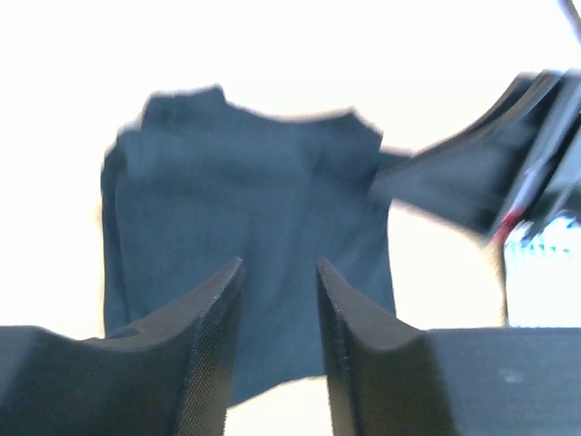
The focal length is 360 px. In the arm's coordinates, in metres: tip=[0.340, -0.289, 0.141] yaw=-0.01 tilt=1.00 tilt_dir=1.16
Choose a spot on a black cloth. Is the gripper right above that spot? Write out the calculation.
Black cloth: pixel (214, 182)
Where the gripper would land: (192, 245)
Error right in the picture ≈ 0.015 m
Error up in the picture ≈ 0.046 m
Picture right, in the arm's axes = (cos(yaw), sin(yaw)) = (cos(-0.01), sin(-0.01)) = (1.000, -0.010)
Picture up, in the arm's axes = (-sin(yaw), cos(yaw)) = (0.010, 1.000)
Move = error right × picture right + error up × picture up = 0.015 × (1.000, -0.010) + 0.046 × (0.010, 1.000) = (0.015, 0.046) m
Goal = tip + move = (0.340, -0.289) + (0.015, 0.046) = (0.355, -0.243) m
Length of the move = √(0.015² + 0.046²) = 0.048 m
Lined up (within 0.02 m)? 0.048 ≥ 0.02, so no
